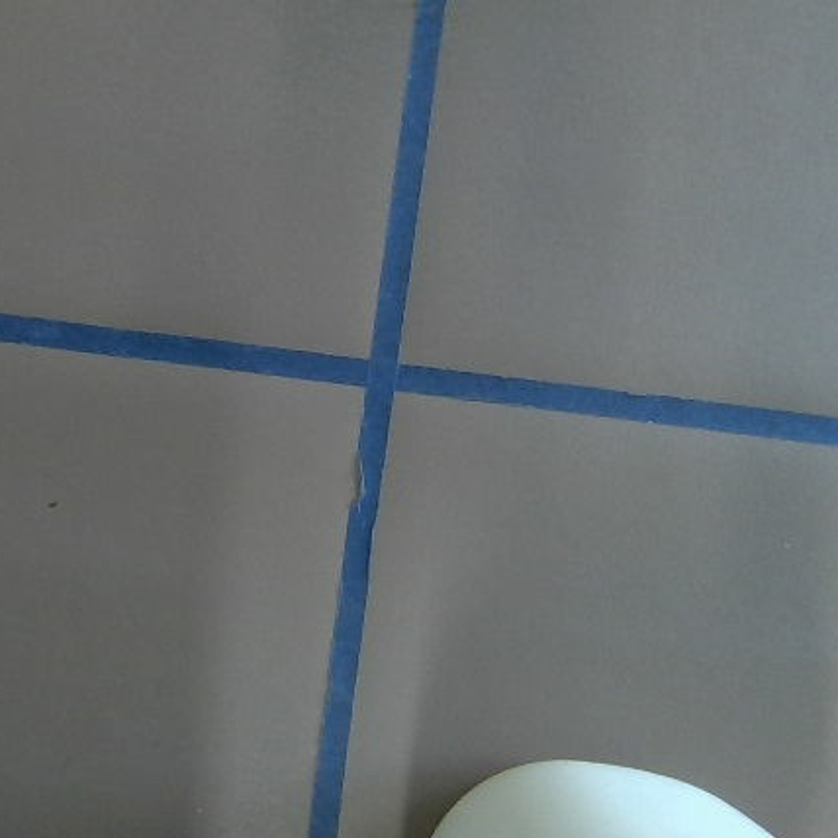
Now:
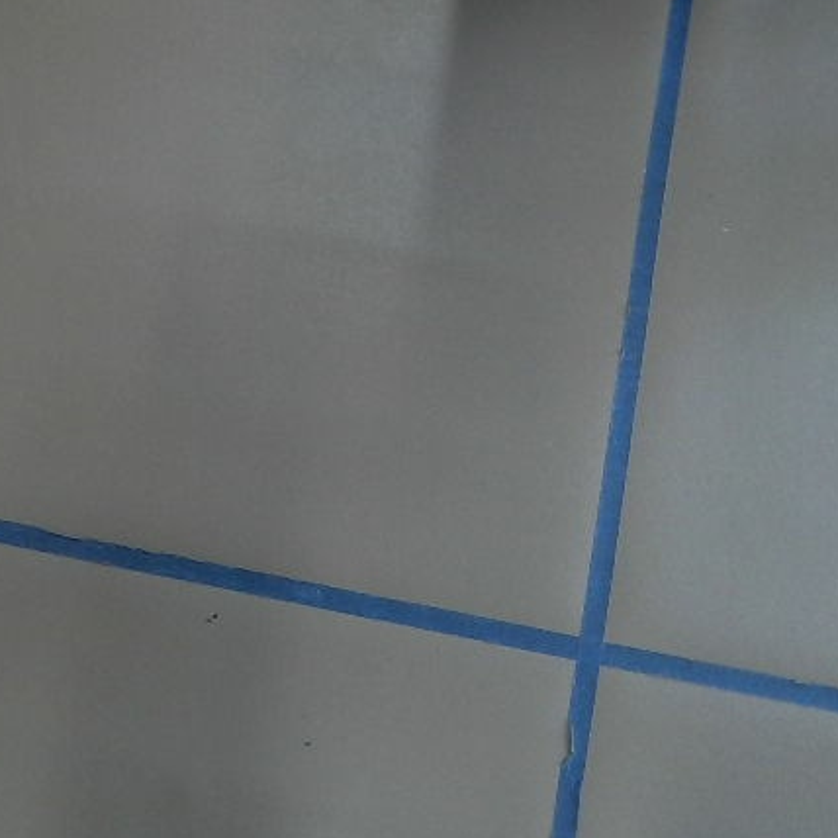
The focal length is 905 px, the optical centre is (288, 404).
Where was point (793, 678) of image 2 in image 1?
[627, 390]
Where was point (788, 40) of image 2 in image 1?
out of view
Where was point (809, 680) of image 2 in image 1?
[646, 391]
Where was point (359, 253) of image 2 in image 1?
out of view
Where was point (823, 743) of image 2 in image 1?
[661, 463]
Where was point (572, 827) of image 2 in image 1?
[364, 575]
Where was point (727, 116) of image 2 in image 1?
out of view
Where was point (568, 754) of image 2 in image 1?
[358, 495]
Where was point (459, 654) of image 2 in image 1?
[225, 390]
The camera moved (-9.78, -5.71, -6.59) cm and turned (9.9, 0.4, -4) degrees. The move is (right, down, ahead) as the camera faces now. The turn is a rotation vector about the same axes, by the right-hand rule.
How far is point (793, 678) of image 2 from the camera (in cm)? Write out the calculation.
Same point in image 1: (627, 390)
Lens distortion: small
With the camera's turn undone = (627, 390) rotated by (-9.9, -0.4, 4) degrees = (619, 571)
Parallax in x = 619 - 793 = -174 px
Pixels from centre = 619 - 288 = 331 px
Depth = (focal length * move right - pixels from centre * move ahead) / parallax = (905 * (-9.78) - 331 * (-6.59)) / (-174) = (-8850.9 - (-2181.29)) / (-174) = -6669.61 / (-174) = 38.3 cm
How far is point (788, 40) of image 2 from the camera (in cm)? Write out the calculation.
Same point in image 1: out of view, so can't triangulate
Depth by eye ~ 43.1 cm
